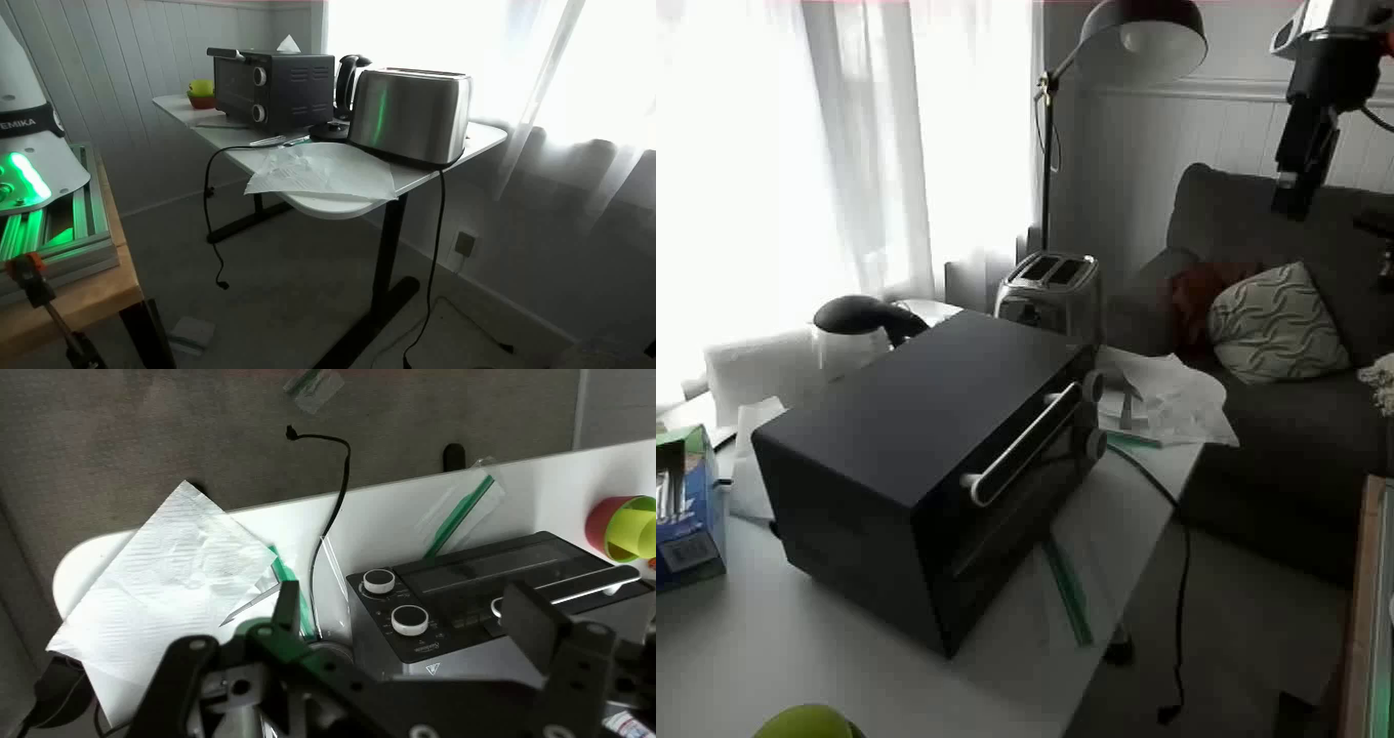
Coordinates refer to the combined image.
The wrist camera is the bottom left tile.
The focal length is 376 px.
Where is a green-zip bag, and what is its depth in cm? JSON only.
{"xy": [459, 517], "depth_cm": 59.6}
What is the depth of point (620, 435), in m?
1.414
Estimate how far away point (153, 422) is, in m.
1.105
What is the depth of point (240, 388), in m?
1.142
